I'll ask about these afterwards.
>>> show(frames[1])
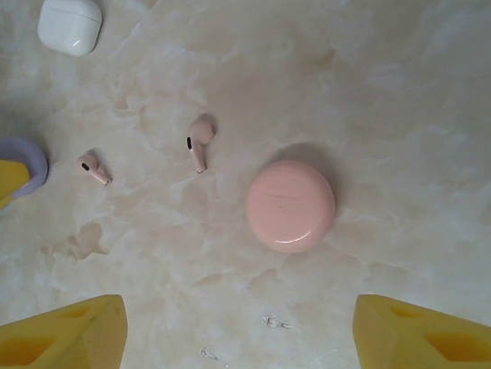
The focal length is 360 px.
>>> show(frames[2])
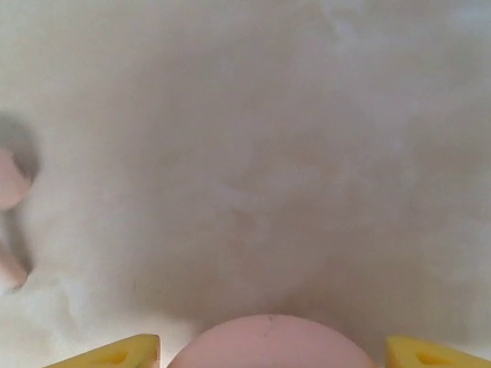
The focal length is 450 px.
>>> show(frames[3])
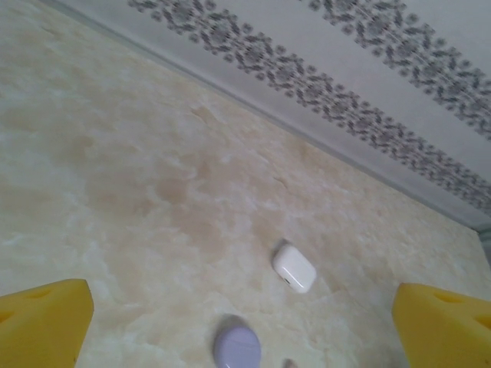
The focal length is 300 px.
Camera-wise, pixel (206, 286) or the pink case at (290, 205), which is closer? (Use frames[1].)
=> The pink case at (290, 205)
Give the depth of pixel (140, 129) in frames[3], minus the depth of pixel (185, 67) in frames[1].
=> 13.7 centimeters
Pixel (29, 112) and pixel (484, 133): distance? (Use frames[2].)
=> 9.7 centimeters
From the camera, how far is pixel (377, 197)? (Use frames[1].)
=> 18.7 centimeters
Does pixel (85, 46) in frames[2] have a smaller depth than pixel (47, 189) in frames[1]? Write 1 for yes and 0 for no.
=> 1
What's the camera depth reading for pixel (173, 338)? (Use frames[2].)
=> 10.7 centimeters
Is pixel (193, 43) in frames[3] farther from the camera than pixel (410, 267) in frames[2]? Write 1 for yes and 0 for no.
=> 1
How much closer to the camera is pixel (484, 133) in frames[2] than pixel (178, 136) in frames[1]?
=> 15.4 centimeters
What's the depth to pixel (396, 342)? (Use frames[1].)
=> 7.1 centimeters
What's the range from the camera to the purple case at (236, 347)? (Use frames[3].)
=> 29.4 centimeters
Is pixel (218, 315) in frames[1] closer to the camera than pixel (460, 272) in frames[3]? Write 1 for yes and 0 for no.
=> 1
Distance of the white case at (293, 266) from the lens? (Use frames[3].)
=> 37.7 centimeters
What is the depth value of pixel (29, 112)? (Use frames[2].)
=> 10.2 centimeters
